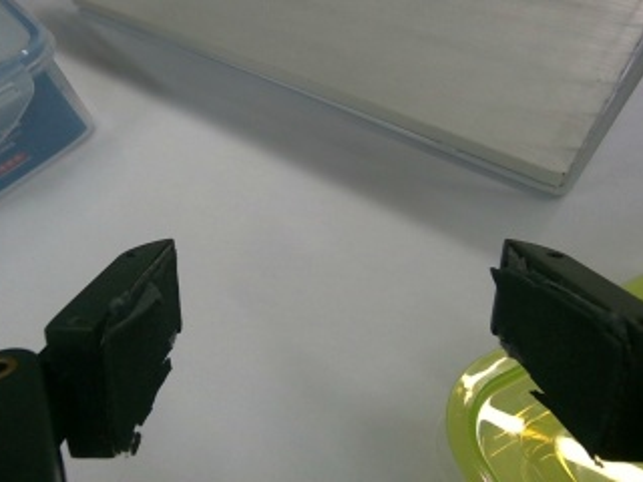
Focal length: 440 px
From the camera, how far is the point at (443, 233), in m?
Approx. 0.213 m.

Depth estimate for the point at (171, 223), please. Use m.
Approx. 0.233 m.

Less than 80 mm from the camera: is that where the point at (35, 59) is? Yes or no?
No.

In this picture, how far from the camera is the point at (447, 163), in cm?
Approx. 23.3 cm.

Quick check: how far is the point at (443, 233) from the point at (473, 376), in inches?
Approx. 2.7 in.

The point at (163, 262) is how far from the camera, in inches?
Approx. 3.5 in.

